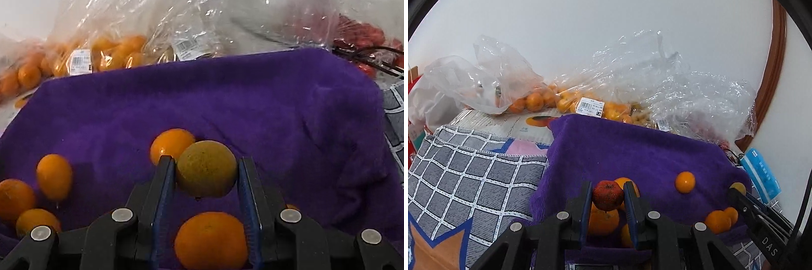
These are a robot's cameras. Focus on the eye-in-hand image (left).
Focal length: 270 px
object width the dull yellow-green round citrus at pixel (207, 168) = 2.5 cm.
